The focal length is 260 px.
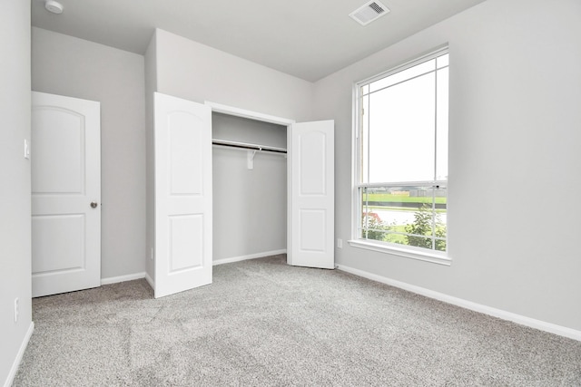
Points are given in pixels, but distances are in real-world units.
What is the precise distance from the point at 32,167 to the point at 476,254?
14.1ft

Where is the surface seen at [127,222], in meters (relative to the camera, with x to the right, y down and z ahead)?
(-1.96, 0.35, 3.18)

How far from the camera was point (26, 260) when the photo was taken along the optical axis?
1835 mm

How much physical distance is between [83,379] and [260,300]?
1.39 m

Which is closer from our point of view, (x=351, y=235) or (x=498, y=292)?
(x=498, y=292)

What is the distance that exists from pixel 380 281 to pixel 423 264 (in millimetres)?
571

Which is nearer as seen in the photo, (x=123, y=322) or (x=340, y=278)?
(x=123, y=322)

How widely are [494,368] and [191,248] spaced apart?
2667mm

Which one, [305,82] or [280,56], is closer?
[280,56]

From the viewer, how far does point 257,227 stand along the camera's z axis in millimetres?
4250

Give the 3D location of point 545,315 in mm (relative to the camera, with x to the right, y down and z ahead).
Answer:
(1961, 944, 2035)

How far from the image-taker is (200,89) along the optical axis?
3.06 m

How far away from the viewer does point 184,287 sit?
279cm

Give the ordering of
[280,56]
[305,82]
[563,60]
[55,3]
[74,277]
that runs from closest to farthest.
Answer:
[563,60] < [55,3] < [74,277] < [280,56] < [305,82]

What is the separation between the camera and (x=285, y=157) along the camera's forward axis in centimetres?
457

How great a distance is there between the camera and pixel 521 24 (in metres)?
2.15

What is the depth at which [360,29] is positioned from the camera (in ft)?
9.09

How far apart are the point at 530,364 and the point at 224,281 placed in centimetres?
269

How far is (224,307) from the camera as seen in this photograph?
2393 millimetres

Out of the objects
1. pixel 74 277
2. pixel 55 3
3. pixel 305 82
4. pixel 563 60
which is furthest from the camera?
pixel 305 82

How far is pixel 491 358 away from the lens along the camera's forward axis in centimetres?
169

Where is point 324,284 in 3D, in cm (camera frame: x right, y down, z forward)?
(39, 104, 304)

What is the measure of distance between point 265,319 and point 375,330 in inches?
34.2
